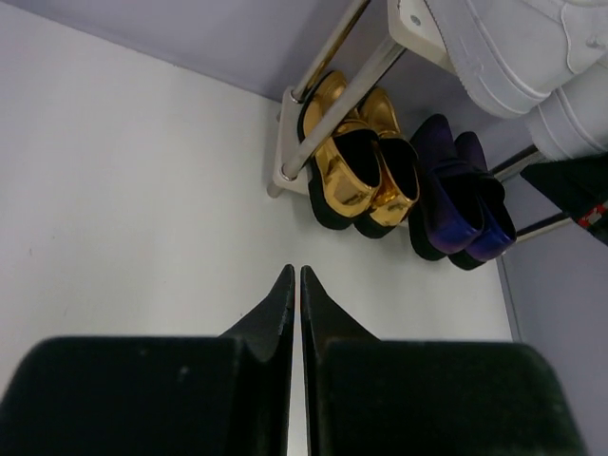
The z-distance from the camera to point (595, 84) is 31.3cm.
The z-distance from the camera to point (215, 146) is 60.6cm.
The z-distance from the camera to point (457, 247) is 59.1cm.
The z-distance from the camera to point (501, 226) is 60.9cm.
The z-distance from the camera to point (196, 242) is 52.8cm.
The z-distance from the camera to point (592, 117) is 32.4cm.
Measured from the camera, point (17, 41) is 52.4cm away.
